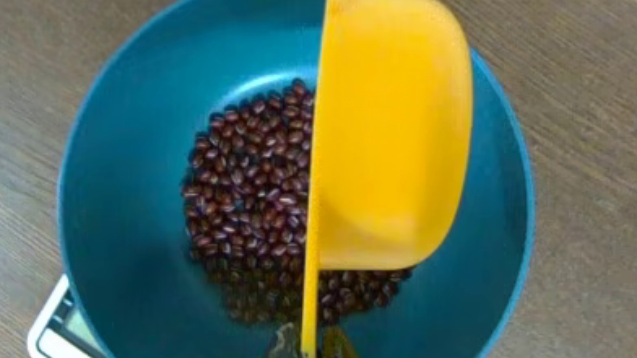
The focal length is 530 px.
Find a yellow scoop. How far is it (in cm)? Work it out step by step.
Position in the image: (395, 87)
Opposite edges: (313, 173), (462, 185)
Apparent span = sqrt((462 - 313)**2 + (185 - 173)**2) = 149 px
Real span ~ 3.1 cm
Distance = focal length * real span / apparent span = 530 * 3.1 / 149 = 11.0 cm
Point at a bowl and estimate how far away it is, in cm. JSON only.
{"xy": [226, 46], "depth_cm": 22.5}
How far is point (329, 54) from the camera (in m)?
0.10
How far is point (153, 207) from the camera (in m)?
0.24
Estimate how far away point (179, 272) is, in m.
0.24
